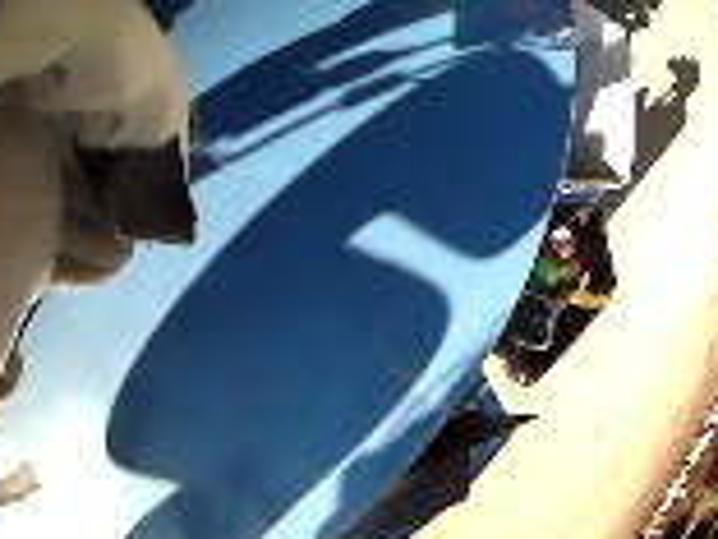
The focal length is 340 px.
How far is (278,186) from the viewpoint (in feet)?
0.754

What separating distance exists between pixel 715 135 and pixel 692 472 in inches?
145.44

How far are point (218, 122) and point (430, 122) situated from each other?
0.476 ft

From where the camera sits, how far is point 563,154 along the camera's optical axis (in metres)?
0.298

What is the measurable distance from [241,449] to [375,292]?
0.497ft

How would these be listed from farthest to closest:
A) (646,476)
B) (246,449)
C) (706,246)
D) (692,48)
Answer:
(646,476) → (706,246) → (692,48) → (246,449)

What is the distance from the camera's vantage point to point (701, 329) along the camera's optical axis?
1878mm

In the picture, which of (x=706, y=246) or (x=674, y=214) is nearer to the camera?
(x=674, y=214)

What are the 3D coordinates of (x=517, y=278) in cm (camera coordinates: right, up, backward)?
(14.4, -0.6, -29.8)

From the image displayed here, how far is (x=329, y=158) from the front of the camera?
23.7 centimetres

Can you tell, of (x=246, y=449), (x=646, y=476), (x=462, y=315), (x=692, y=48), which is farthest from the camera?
(x=646, y=476)

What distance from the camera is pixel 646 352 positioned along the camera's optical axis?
5.233 feet

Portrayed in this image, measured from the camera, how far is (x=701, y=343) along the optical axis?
192.3 cm

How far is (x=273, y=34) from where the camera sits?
0.213m

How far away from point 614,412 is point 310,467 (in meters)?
2.121

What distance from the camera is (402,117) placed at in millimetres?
247

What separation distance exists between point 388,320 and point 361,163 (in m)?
0.115

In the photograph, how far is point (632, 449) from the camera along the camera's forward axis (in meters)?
1.748

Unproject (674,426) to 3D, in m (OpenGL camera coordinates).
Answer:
(2.668, -1.337, -1.970)

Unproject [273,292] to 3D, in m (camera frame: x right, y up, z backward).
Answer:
(-0.057, -0.014, -0.237)

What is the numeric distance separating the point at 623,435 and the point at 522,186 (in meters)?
2.364

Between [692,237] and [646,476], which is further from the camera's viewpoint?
[646,476]

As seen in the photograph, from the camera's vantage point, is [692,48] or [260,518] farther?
[692,48]
